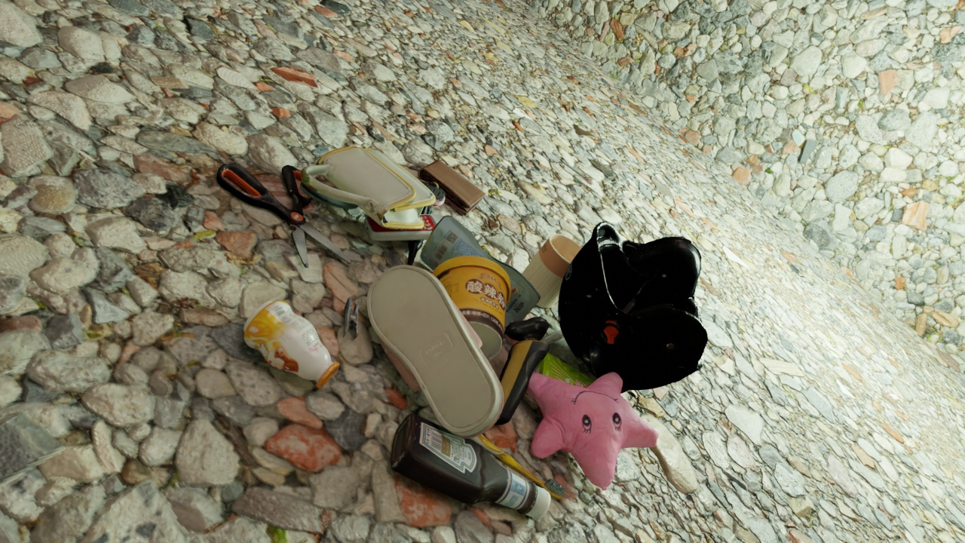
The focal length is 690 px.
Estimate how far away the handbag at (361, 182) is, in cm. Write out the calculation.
Edges: (302, 170), (423, 226)
Physical size ≈ 19.9 cm
Size in pixels = √((423 − 302)² + (226 − 170)²) = 133 px
Depth = focal length × physical size ÷ size in pixels = 690 × 19.9 ÷ 133 = 103.2 cm
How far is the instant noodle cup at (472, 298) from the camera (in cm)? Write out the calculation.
Edges: (441, 262), (498, 353)
Physical size ≈ 15.0 cm
Size in pixels = √((498 − 441)² + (353 − 262)²) = 107 px
Depth = focal length × physical size ÷ size in pixels = 690 × 15.0 ÷ 107 = 96.7 cm
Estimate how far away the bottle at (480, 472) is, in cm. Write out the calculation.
Edges: (393, 437), (550, 506)
Physical size ≈ 19.6 cm
Size in pixels = √((550 − 393)² + (506 − 437)²) = 171 px
Depth = focal length × physical size ÷ size in pixels = 690 × 19.6 ÷ 171 = 79.1 cm
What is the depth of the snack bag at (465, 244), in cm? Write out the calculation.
Edges: (430, 234), (527, 314)
Physical size ≈ 19.1 cm
Size in pixels = √((527 − 430)² + (314 − 234)²) = 126 px
Depth = focal length × physical size ÷ size in pixels = 690 × 19.1 ÷ 126 = 104.6 cm
